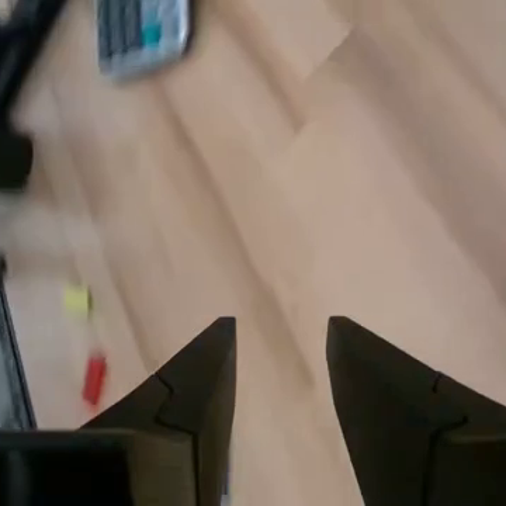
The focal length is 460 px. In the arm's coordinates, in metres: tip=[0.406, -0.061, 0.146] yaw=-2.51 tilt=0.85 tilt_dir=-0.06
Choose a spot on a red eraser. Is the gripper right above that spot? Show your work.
Red eraser: pixel (97, 366)
Where the gripper would land: (467, 329)
Gap right in the image ≈ -0.311 m
Gap up in the image ≈ -0.037 m
Image right, in the arm's axes = (cos(yaw), sin(yaw)) = (cos(-2.51), sin(-2.51)) = (-0.807, -0.590)
Image up, in the arm's axes = (-sin(yaw), cos(yaw)) = (0.590, -0.807)
Move = gap right × image right + gap up × image up = -0.311 × (-0.807, -0.590) + (-0.037) × (0.590, -0.807) = (0.229, 0.213) m
Goal = tip + move = (0.406, -0.061) + (0.229, 0.213) = (0.635, 0.152) m
Length of the move = √(0.229² + 0.213²) = 0.313 m
Lined up (within 0.02 m)? 0.313 ≥ 0.02, so no
